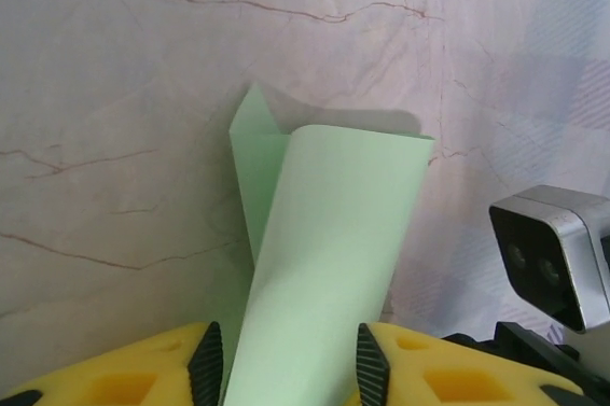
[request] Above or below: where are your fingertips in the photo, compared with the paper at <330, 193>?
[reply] below
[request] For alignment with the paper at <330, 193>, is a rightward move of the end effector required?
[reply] yes
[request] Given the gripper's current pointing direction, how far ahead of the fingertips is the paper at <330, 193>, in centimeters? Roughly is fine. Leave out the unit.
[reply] 3
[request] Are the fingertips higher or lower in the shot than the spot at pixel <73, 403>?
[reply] higher
